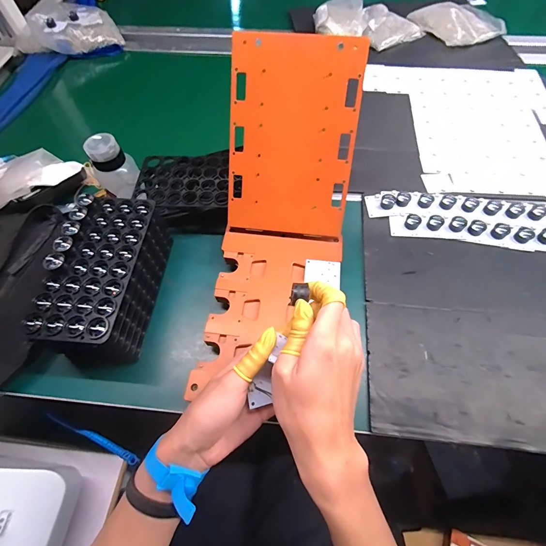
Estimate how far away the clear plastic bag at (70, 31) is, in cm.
76.0
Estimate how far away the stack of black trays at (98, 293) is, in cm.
39.5
